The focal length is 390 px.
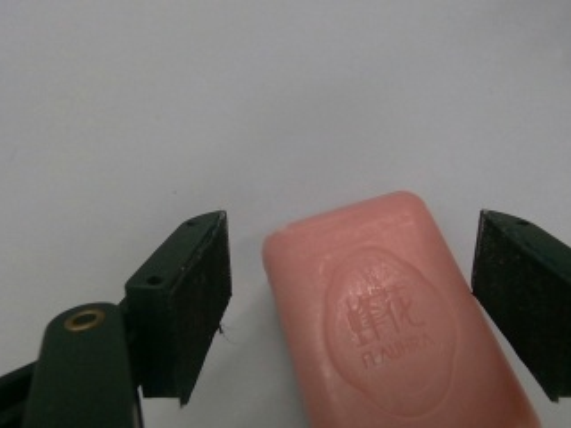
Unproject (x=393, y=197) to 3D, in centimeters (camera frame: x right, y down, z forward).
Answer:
(3.3, -0.5, 11.7)

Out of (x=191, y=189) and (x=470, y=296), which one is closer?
(x=470, y=296)

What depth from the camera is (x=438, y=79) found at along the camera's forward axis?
0.171 metres

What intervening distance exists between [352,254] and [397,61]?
115 millimetres

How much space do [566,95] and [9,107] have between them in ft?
0.845

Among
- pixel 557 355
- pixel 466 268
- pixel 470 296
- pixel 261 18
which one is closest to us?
pixel 557 355

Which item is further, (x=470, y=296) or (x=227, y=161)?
(x=227, y=161)

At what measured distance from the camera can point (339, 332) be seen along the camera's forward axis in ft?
0.322

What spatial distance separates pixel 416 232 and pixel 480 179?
0.056m

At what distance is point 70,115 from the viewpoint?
18.8 cm

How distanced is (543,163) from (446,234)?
5.1 centimetres

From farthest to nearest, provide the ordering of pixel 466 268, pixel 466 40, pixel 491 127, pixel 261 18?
pixel 261 18, pixel 466 40, pixel 491 127, pixel 466 268

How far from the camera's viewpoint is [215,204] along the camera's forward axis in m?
0.155

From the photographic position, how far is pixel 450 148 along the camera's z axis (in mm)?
153

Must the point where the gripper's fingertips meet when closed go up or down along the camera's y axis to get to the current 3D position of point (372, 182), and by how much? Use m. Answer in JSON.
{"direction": "up", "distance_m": 0.020}

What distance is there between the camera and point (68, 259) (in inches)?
5.97

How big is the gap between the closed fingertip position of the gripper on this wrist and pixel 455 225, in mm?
51

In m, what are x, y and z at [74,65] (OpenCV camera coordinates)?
(-0.108, -0.077, 0.206)

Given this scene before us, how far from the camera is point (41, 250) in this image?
0.155 meters

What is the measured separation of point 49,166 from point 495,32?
216mm

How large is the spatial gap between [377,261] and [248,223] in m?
0.059

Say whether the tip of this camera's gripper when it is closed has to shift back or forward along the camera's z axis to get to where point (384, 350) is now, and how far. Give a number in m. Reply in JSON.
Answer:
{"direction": "back", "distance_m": 0.018}

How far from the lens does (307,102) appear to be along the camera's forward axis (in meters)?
0.174

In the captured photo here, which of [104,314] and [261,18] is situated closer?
[104,314]

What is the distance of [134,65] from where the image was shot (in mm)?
200

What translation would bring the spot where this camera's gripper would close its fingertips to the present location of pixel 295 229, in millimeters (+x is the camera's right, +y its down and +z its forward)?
(-15, -3, 3)

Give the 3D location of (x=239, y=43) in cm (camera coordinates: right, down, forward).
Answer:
(-2.3, -8.6, 19.8)
